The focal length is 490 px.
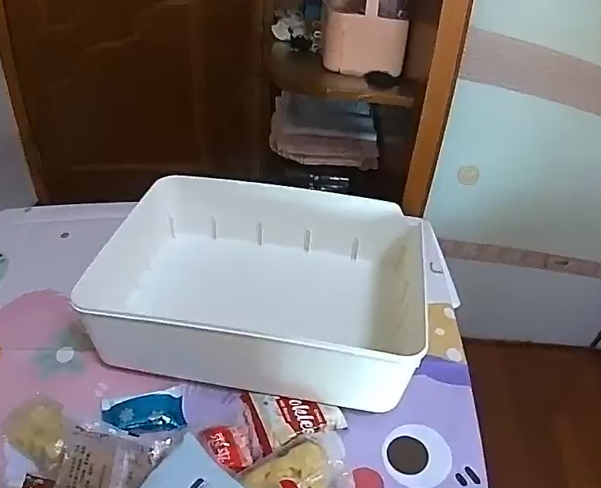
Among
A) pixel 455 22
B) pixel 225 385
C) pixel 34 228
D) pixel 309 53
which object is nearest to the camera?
pixel 225 385

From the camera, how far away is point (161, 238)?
595 millimetres

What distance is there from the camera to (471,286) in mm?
1274

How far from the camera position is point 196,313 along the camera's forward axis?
1.714 ft

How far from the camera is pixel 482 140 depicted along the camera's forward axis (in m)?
1.00

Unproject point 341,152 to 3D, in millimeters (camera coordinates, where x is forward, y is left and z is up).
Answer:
(1294, -110, 250)

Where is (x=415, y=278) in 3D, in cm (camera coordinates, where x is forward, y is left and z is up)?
(49.0, -11.7, -3.2)

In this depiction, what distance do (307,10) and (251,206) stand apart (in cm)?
100.5

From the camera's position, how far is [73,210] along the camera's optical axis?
68.1 cm

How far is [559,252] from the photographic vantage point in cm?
119.0

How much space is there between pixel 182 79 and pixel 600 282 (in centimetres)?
140.9

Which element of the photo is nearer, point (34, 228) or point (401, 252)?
point (401, 252)

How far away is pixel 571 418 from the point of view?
4.010 feet

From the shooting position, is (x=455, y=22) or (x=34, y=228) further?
(x=455, y=22)

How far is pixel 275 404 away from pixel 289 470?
77mm

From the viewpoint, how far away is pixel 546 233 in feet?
3.77

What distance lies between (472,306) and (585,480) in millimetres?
598

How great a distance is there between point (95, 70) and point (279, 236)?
1.21 metres

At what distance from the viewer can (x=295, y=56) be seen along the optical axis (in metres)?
1.17

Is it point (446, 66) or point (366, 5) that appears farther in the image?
point (366, 5)

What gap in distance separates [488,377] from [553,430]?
25.2 centimetres

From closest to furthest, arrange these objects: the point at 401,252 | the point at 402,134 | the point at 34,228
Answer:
1. the point at 401,252
2. the point at 34,228
3. the point at 402,134

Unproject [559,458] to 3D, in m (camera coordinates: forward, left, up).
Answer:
(1.114, -0.730, -0.542)
